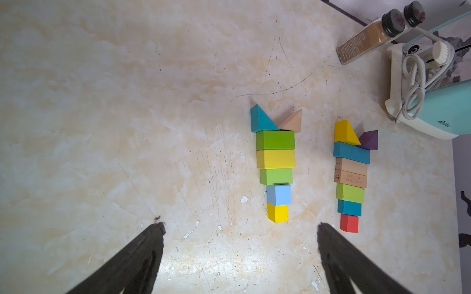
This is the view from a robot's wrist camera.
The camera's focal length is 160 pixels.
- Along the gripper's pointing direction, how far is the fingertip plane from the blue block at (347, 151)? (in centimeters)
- That'd be 23.5 cm.
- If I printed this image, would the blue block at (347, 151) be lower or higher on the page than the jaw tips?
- In the image, the blue block at (347, 151) appears higher than the jaw tips.
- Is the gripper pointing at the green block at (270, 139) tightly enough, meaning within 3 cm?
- No.
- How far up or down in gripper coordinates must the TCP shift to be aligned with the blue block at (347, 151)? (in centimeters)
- Move 8.5 cm down.
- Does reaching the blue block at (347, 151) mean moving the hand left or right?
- right
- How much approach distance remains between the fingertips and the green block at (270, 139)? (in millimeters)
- I'd say 181 mm.
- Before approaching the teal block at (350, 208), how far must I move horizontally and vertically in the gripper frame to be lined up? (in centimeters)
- It's 23.0 cm right and 17.6 cm down.
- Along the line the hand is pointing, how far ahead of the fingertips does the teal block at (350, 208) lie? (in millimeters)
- About 175 mm.
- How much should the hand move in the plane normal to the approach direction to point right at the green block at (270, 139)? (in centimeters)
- It's 5.6 cm right and 3.2 cm down.
